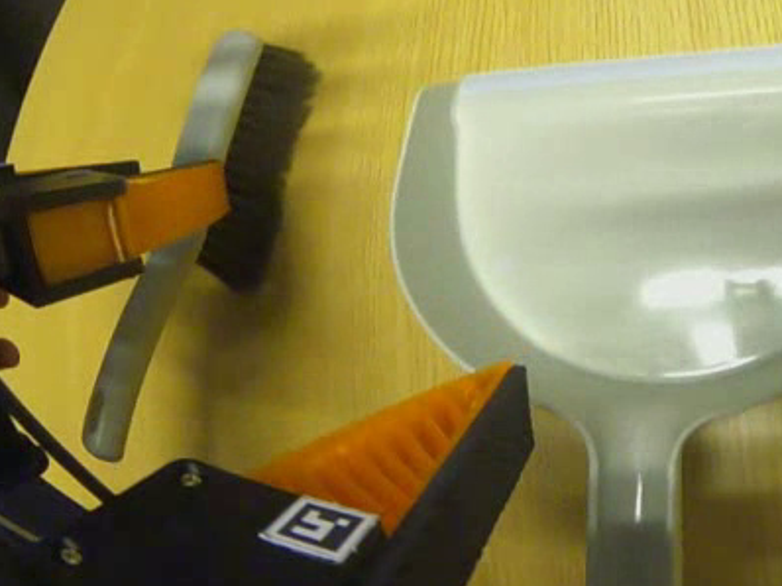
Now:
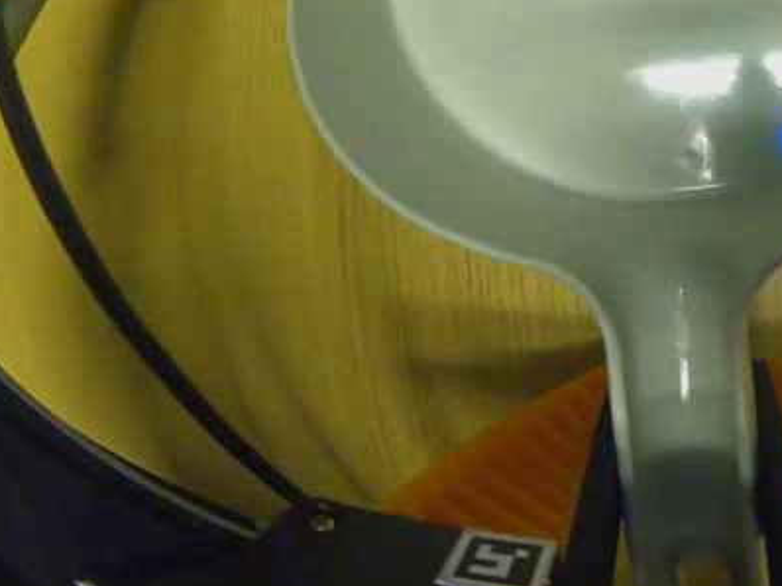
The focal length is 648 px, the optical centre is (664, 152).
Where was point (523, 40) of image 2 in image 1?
[573, 286]
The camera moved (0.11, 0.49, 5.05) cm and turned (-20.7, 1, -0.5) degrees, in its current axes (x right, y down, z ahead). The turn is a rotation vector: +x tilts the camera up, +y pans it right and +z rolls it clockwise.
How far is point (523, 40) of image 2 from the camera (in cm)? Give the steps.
Match in image 1: (573, 286)
Lens distortion: too large to triangulate
Estimated depth ~ 14.7 cm
